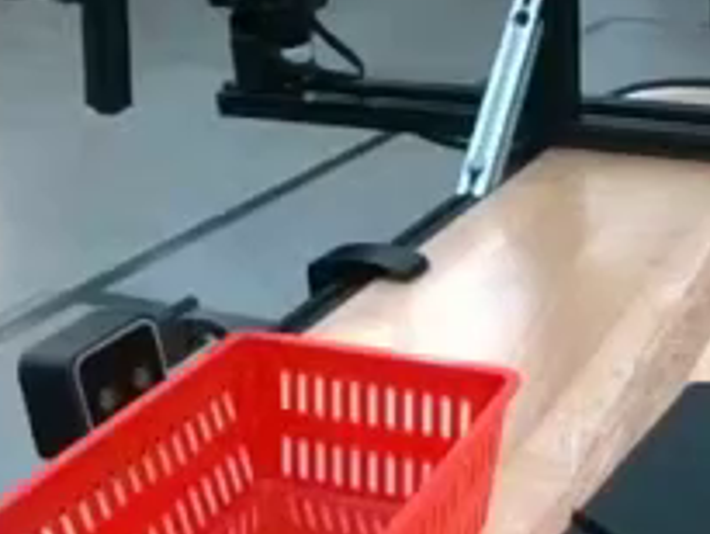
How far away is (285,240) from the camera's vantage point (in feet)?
9.721

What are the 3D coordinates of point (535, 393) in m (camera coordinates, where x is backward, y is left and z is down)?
(-0.474, -0.078, 0.054)

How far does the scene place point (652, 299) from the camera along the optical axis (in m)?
0.542

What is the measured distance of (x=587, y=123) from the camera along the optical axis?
78.2cm

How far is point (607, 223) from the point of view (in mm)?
640

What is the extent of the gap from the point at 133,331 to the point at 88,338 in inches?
0.69

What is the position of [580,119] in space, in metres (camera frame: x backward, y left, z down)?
(-0.792, -0.163, -0.106)

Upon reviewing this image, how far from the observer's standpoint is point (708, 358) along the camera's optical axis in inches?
18.92

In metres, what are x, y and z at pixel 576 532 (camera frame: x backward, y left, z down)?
(-0.072, -0.015, 0.017)

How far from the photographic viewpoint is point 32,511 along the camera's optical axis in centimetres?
34.2

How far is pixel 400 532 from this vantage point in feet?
1.029

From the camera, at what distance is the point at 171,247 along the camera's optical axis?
2.832 metres

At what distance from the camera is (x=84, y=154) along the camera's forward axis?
12.018ft
